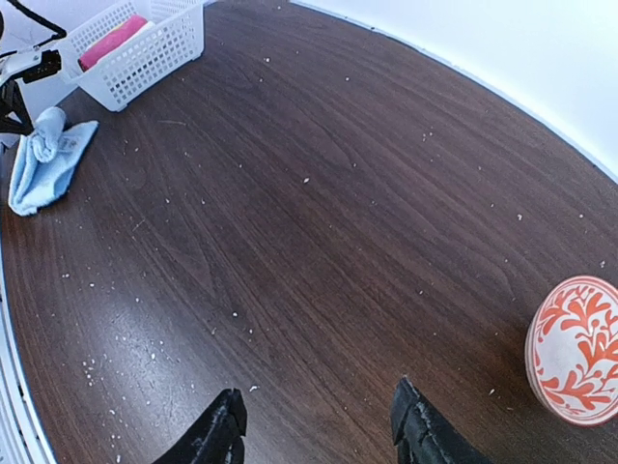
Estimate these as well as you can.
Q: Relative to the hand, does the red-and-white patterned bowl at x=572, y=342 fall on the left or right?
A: Looks like right.
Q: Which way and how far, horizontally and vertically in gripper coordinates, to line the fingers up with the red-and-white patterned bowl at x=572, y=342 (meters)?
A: Shift 0.220 m right and 0.085 m down.
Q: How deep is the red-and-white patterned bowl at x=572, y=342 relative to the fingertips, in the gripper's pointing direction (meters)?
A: Close to 0.091 m.
